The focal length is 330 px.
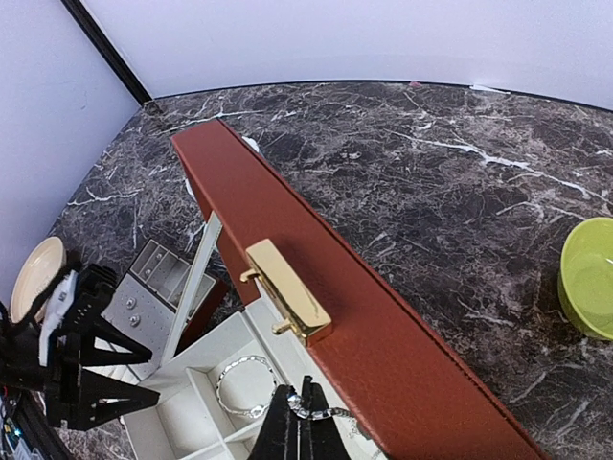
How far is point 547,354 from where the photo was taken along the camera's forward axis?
0.216 meters

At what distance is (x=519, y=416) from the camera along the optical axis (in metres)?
0.199

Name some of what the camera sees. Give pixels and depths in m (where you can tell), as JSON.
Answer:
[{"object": "clasp", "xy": [287, 292], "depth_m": 0.083}, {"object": "green bowl", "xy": [589, 278]}, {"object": "box", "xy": [402, 345], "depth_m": 0.075}]

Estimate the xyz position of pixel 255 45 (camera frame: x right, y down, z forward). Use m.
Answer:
(-0.080, -0.350, 0.551)

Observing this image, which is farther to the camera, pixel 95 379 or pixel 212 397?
pixel 212 397

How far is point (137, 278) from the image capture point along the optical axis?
0.397 meters

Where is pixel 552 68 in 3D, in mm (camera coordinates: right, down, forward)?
(374, -238, 340)

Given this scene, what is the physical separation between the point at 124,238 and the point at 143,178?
5.23 inches

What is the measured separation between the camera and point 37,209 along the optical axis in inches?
24.71

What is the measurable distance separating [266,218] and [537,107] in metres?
0.455

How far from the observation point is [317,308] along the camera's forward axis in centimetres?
7.9

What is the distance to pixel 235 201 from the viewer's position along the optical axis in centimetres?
11.7

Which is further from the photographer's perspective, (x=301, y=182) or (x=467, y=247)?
(x=301, y=182)

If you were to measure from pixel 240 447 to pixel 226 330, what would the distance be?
11.1cm

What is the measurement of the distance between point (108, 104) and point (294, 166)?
64.7cm

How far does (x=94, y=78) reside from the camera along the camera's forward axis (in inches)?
26.99

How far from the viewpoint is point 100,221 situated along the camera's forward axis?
54.9 centimetres

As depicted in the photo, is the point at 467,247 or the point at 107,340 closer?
the point at 107,340
